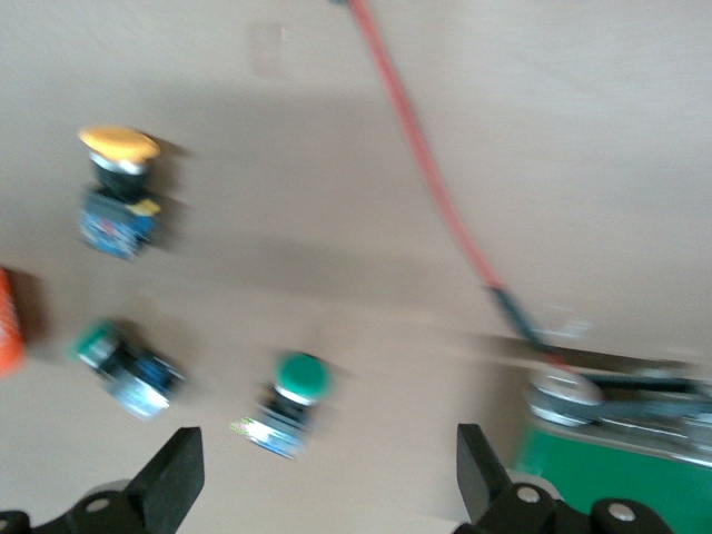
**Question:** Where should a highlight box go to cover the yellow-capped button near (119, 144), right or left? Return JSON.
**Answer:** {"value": "left"}

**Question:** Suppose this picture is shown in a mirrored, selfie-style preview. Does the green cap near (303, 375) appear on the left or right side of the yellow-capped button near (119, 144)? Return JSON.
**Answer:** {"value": "left"}

